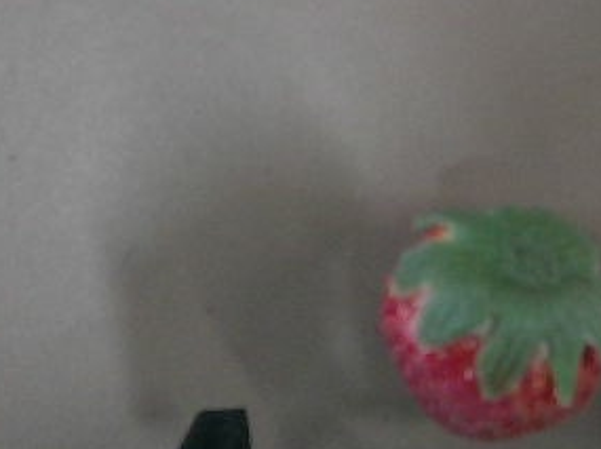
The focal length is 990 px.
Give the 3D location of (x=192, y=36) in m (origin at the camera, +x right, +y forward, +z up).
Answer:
(-0.015, 0.141, 0.026)

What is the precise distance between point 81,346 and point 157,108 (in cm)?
3.9

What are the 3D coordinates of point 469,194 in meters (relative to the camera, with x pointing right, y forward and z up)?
(0.025, 0.143, 0.004)

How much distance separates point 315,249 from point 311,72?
26 mm

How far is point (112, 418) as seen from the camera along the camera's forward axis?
15.8 cm

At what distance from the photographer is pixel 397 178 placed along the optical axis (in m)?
0.14

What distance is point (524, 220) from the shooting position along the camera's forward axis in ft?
0.43

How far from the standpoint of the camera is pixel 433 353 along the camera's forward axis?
12.3 cm

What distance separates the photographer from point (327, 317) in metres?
0.15

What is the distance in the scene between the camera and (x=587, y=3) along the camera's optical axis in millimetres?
134

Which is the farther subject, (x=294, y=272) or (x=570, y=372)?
(x=294, y=272)

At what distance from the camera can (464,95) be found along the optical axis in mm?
139

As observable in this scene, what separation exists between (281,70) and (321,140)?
11 mm

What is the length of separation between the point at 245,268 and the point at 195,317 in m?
0.01

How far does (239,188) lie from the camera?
14.6cm

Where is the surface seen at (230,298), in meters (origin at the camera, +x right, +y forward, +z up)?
(-0.010, 0.151, -0.011)

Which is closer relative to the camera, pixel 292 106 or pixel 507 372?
pixel 507 372

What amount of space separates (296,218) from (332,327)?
18 millimetres

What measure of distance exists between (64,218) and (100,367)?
24 mm

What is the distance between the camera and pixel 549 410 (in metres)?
0.12

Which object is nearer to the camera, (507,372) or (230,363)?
(507,372)
